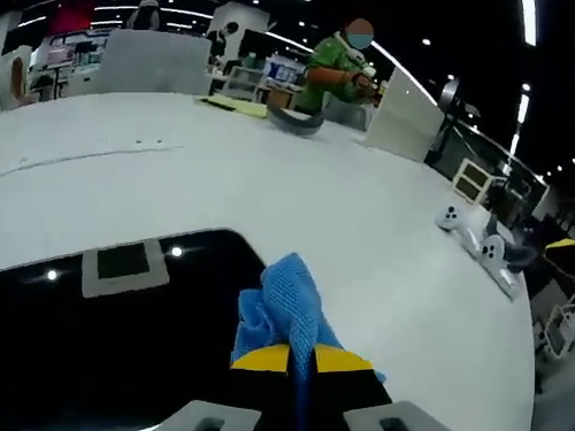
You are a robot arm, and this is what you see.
what depth is the blue cleaning cloth seen at [284, 307] at
(Unit: cm)
=> I'd say 11.4 centimeters.
Depth of the surface at [335, 170] minus depth of the surface at [355, 353] in cm?
=> Just about 32.2 centimeters.
At what distance from the camera does the surface at [331, 310] appear in cm?
=> Its depth is about 16.7 centimeters.
How far back is the surface at [400, 74] relative to the surface at [345, 335], as seen by the camera in cm?
=> By about 61.6 centimeters.
Identify the one closer to the camera: the surface at [480, 278] or the surface at [255, 125].
=> Pretty sure it's the surface at [480, 278].
